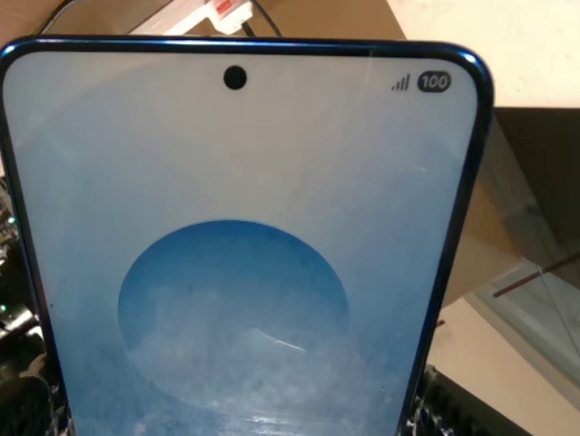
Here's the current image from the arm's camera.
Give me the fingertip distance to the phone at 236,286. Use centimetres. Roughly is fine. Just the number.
3
